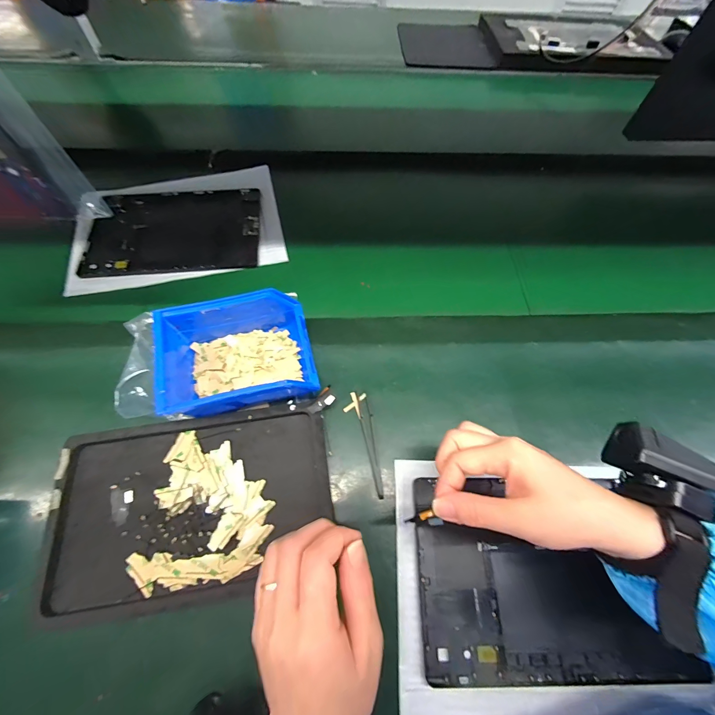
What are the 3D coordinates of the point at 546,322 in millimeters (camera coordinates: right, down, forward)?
(237, -44, 395)

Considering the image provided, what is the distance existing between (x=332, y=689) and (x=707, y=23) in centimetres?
81.0

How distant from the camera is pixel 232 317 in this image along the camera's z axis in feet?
1.146

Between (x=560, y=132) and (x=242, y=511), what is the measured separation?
966mm

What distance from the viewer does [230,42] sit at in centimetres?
114.5

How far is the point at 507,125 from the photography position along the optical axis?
734 millimetres

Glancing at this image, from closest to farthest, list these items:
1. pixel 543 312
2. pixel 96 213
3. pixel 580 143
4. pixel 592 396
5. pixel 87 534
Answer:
1. pixel 96 213
2. pixel 87 534
3. pixel 592 396
4. pixel 543 312
5. pixel 580 143

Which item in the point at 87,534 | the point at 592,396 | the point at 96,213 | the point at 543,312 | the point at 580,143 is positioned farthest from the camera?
the point at 580,143

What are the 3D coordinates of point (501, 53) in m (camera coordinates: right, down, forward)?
(0.330, -0.695, 0.723)

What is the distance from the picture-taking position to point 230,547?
28.1 cm

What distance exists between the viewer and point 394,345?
1.264ft

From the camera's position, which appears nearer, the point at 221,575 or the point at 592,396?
the point at 221,575

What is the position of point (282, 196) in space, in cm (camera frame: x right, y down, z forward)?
(-11.9, -25.4, 49.9)

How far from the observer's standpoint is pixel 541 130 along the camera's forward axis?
2.378ft

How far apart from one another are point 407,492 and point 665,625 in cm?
18.5

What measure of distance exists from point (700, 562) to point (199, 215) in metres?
0.626

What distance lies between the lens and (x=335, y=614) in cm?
17.2

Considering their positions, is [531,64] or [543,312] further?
[531,64]

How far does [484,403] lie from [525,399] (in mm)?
51

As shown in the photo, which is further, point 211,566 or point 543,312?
point 543,312

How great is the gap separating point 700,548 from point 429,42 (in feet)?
3.692

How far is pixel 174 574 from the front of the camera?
27.2cm

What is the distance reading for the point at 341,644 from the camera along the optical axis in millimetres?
168
